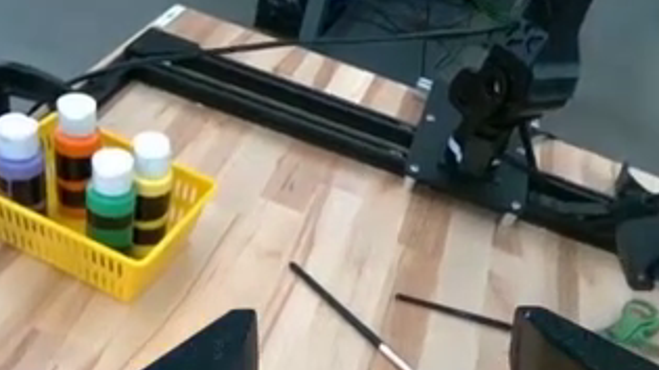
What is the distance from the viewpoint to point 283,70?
0.812 m

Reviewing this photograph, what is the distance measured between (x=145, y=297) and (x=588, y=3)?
43.5cm

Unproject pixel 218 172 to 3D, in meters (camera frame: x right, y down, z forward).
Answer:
(-0.104, -0.011, 0.640)

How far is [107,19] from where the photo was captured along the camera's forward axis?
2.554 meters

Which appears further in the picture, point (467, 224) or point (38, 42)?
point (38, 42)

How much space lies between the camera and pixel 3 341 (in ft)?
1.463

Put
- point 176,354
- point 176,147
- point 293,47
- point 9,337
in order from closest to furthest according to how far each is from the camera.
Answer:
point 176,354 < point 9,337 < point 176,147 < point 293,47

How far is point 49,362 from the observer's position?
1.449ft

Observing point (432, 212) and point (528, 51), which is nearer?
point (528, 51)

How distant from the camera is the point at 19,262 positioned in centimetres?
50.2

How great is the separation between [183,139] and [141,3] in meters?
2.242

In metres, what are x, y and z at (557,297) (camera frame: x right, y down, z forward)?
(0.208, 0.103, 0.611)

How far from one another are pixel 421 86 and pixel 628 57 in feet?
9.626

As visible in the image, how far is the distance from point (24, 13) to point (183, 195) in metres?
2.233

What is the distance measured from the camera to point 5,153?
463mm

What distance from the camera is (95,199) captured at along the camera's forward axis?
462 mm

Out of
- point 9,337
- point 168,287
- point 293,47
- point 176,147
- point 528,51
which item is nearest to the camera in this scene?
point 9,337

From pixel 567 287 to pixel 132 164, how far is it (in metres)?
0.405

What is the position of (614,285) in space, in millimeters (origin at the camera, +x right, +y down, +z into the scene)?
(274, 97, 644)

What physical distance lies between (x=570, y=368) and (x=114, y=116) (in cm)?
63.9

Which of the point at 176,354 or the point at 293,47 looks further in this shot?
the point at 293,47

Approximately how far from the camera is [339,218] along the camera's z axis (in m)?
0.628

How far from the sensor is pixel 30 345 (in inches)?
17.65
